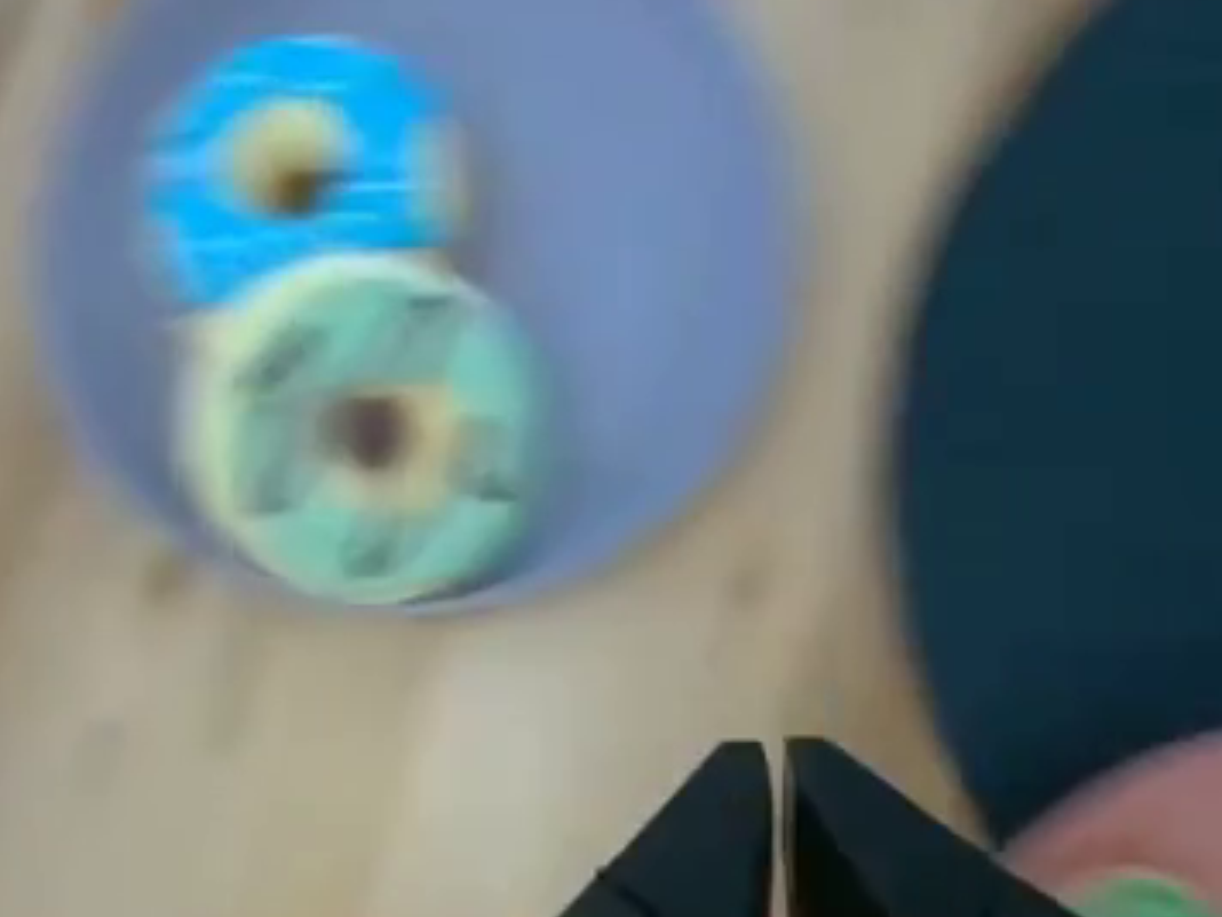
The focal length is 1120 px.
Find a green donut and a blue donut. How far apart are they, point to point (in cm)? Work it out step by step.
Green donut: pixel (365, 400), depth ≈ 26.0 cm
Blue donut: pixel (235, 242), depth ≈ 27.7 cm
Difference in the image plane ≈ 5.7 cm
Depth difference = 27.7 − 26.0 = 1.7 cm
Straight-line distance = √(difference in the image plane² + depth difference²) = √(5.7² + 1.7²) = 5.9 cm
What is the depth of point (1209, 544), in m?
0.28
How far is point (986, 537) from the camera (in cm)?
28.9
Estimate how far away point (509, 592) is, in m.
0.29
